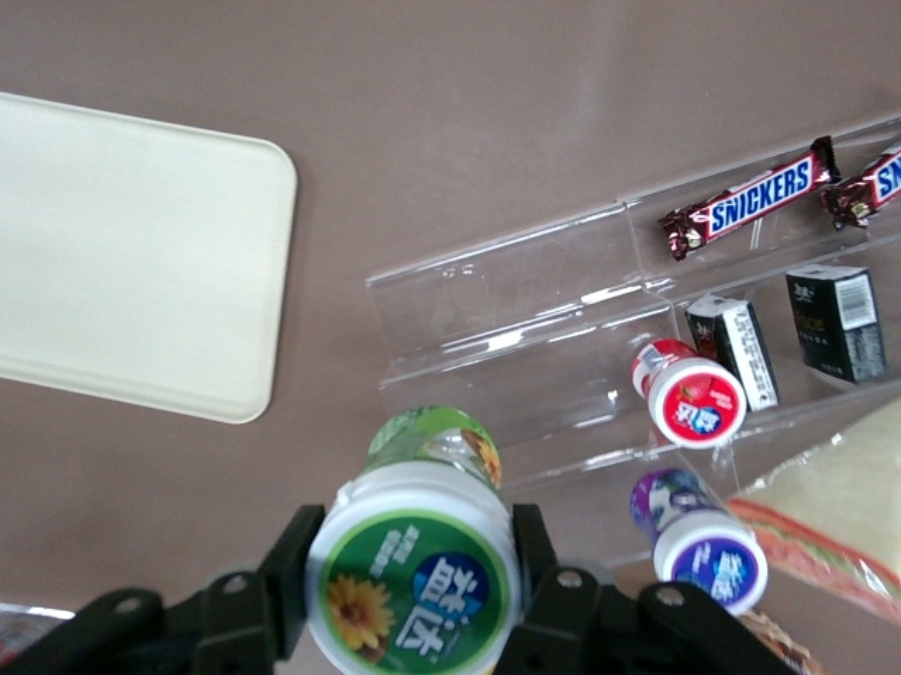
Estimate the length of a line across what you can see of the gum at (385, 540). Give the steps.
True span ~ 4.9 cm
Opposite edges: (313, 540), (514, 540)
Span in the image = 514 - 313 = 201 px
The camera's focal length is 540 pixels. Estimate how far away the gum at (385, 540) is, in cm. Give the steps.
Depth = focal length * true span / span in the image = 540 * 4.9 / 201 = 13.2 cm
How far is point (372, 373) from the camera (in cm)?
51.6
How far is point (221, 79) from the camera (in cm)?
47.8
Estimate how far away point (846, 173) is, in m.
0.45
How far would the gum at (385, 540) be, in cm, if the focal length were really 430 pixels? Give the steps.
Depth = focal length * true span / span in the image = 430 * 4.9 / 201 = 10.5 cm
